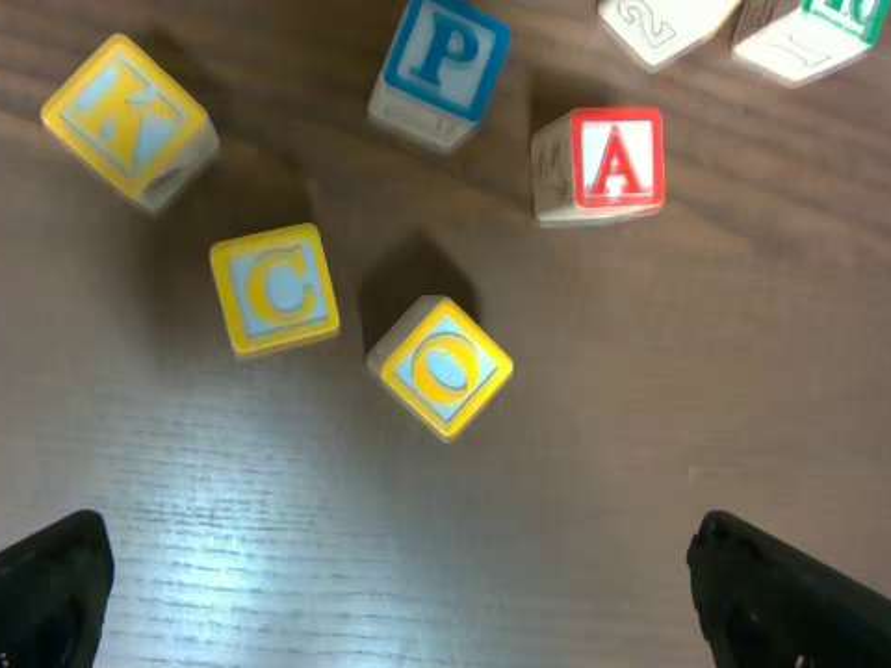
Suppose the wooden block at [442, 65] is rotated so it points at the yellow cube at [273, 284]. Does it then point left or right in the camera's view?
=> left
Suppose someone exchanges the positions of the yellow cube at [273, 284] and the wooden block at [442, 65]; where would the wooden block at [442, 65] sit relative to the yellow cube at [273, 284] in the photo, right or left?
=> left
Discarding the one that sits higher in the picture, which of the wooden block at [442, 65] or the yellow cube at [273, 284] is kept?
=> the yellow cube
